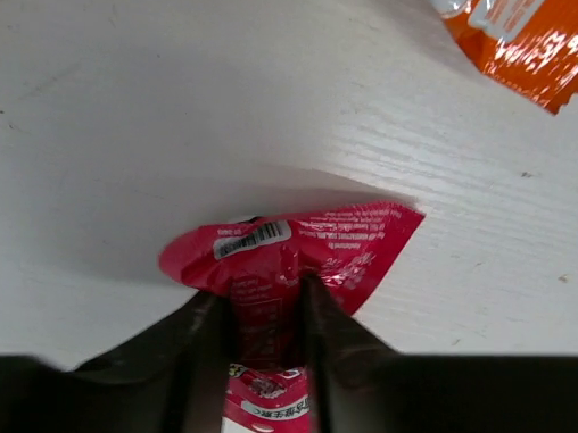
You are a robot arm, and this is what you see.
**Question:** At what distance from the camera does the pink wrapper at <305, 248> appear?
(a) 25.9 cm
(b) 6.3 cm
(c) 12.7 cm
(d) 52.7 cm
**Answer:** c

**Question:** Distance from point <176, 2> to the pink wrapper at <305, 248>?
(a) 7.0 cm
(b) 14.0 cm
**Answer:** a

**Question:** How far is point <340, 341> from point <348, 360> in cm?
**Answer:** 1.1 cm

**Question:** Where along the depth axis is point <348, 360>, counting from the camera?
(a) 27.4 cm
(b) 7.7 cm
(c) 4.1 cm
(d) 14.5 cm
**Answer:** b

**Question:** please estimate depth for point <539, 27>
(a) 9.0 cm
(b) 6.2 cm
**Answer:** a

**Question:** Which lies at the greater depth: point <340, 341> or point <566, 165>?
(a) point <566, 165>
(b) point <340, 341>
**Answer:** a

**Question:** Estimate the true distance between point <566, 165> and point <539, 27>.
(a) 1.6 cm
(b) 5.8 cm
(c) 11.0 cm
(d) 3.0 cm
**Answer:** b

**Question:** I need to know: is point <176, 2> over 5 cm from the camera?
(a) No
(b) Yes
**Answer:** b

